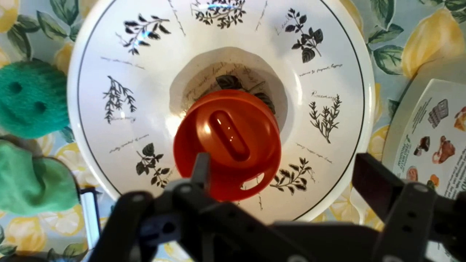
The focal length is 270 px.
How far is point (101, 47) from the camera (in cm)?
29.0
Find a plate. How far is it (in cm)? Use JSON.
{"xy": [165, 51], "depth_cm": 32.4}
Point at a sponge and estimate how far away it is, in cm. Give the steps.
Pixel: (33, 81)
Endpoints: (30, 61), (35, 138)
Size in the image = sqrt((35 - 30)^2 + (138 - 61)^2) = 77 px
Real size ≈ 9.6 cm
Distance from the camera = focal length * real size / size in the image = 270 * 9.6 / 77 = 33.7 cm
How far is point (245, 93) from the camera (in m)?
0.304
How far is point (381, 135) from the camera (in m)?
0.355
